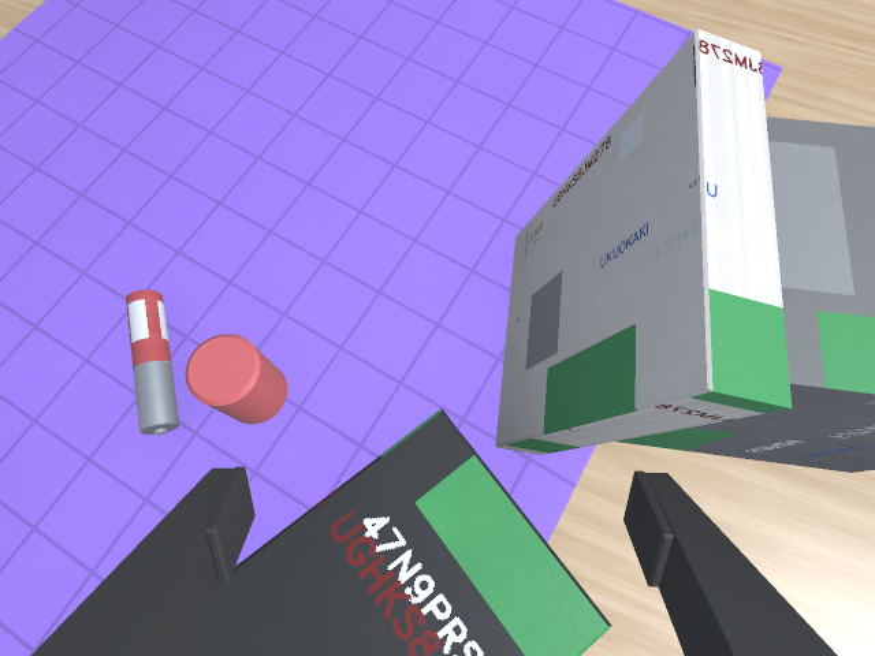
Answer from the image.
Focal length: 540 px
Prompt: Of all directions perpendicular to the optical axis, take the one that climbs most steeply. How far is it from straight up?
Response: 70 degrees

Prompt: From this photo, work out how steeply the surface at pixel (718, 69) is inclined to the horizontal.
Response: 16 degrees

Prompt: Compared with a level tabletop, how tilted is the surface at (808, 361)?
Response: 0 degrees

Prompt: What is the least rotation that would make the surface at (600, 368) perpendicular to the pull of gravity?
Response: 74 degrees

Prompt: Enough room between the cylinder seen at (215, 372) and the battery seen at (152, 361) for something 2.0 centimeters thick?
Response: no

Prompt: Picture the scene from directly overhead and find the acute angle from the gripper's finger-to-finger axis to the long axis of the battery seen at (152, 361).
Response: 73 degrees

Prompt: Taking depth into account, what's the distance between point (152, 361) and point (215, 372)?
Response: 3.4 centimeters

